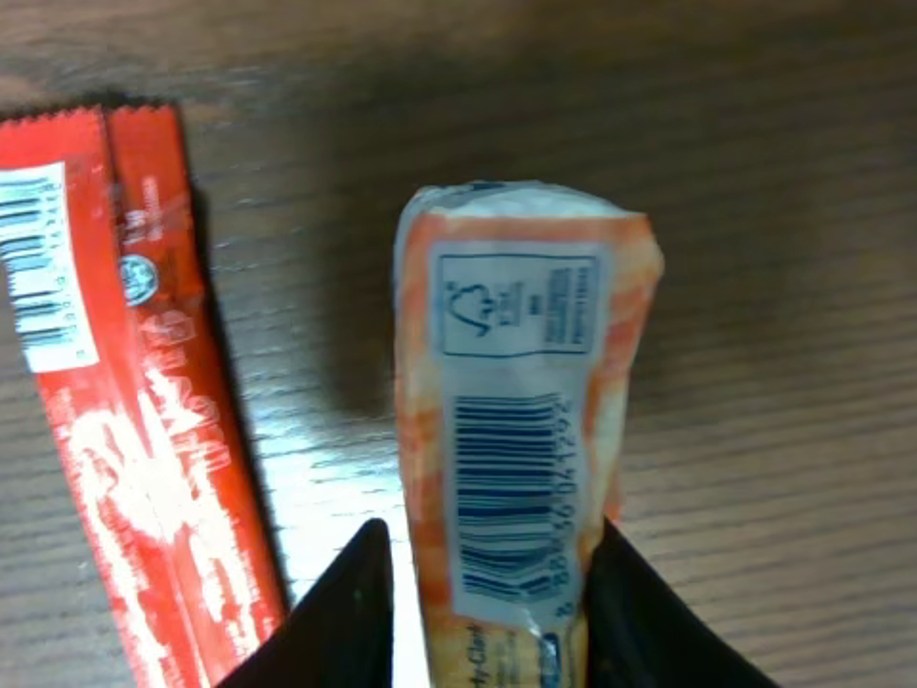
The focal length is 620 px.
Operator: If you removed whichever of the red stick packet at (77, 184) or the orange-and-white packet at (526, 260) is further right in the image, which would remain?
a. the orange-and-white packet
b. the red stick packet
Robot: b
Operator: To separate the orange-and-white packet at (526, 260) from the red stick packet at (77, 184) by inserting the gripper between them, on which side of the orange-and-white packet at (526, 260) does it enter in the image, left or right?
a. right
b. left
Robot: b
